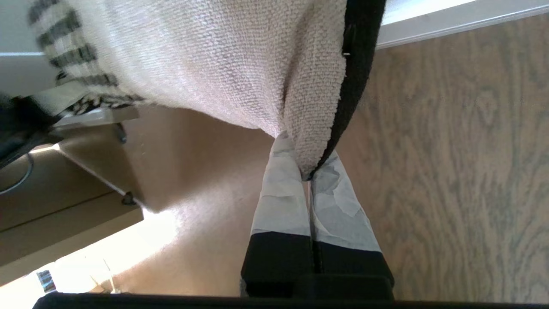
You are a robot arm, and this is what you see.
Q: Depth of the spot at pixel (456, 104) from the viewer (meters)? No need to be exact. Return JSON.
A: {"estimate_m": 0.24}
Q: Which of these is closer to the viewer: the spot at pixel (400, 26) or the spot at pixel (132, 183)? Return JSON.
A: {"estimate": "spot at pixel (400, 26)"}
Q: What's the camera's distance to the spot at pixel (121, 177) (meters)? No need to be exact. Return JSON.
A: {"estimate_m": 0.83}
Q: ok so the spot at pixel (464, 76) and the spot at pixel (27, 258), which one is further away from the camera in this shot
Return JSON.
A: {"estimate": "spot at pixel (27, 258)"}
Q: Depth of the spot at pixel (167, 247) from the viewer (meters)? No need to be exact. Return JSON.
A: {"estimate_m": 0.77}
